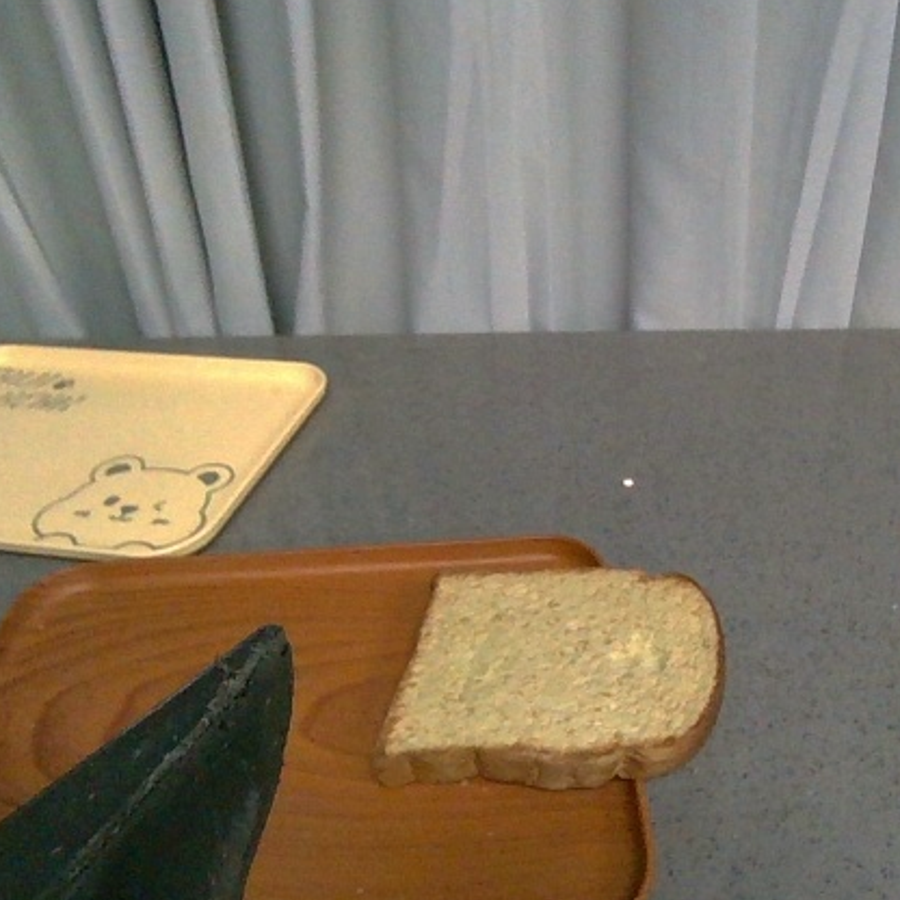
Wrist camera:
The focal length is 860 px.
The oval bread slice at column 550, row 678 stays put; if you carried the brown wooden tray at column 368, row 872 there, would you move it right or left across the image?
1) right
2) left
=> 1) right
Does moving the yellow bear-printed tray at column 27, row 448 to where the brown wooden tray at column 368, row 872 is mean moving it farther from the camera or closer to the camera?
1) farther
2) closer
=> 2) closer
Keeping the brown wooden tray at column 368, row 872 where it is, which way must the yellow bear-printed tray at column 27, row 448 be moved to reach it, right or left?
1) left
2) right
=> 2) right
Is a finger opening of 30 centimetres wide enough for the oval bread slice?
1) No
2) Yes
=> 2) Yes
